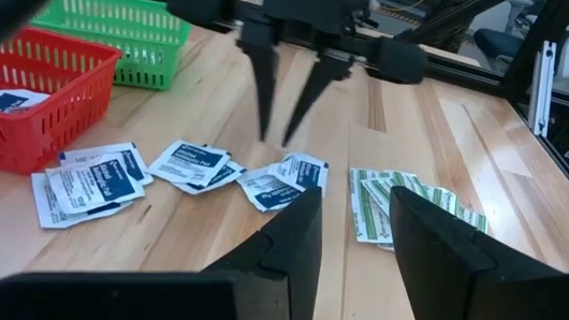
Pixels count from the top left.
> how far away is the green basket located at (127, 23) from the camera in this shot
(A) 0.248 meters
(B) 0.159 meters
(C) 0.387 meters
C
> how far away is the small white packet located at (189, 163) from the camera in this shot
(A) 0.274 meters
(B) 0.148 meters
A
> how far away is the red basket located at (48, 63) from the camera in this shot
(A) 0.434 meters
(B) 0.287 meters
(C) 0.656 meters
B
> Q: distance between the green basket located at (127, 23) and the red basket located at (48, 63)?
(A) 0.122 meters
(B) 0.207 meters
A
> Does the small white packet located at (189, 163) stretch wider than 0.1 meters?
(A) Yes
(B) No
B
